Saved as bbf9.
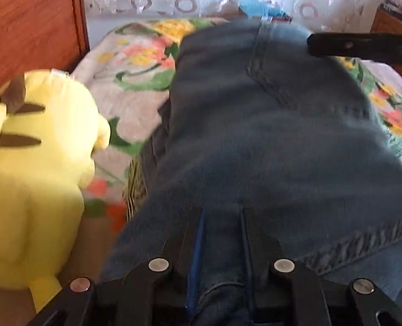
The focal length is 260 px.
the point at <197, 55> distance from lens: 20.9 cm
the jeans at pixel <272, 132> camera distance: 14.4 cm
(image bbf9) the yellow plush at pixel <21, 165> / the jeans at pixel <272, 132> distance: 35.1 cm
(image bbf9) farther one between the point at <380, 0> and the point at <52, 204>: The point at <380, 0>
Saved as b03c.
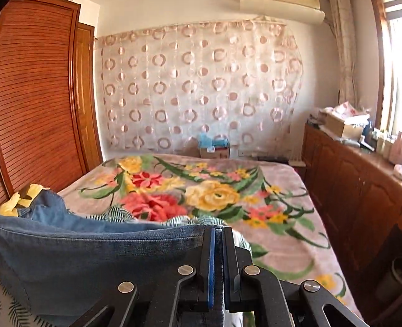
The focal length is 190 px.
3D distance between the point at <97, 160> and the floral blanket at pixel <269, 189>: 205.5 cm
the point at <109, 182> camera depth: 105.7 cm
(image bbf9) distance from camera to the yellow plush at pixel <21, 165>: 31.5 cm
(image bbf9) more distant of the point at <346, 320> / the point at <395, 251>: The point at <395, 251>
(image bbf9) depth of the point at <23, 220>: 27.8 cm
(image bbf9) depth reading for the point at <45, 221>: 31.4 cm
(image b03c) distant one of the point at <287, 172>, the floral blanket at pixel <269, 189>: The point at <287, 172>
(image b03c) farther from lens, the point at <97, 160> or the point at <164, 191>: The point at <97, 160>
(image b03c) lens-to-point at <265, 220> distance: 76.8 cm
